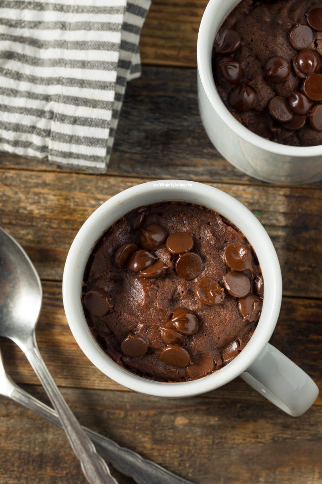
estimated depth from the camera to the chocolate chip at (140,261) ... 27.9cm.
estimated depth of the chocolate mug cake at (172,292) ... 28.2cm.
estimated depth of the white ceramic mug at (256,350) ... 26.5cm.
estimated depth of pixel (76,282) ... 27.5cm.
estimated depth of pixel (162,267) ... 27.9cm.
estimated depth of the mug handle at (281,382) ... 27.9cm.
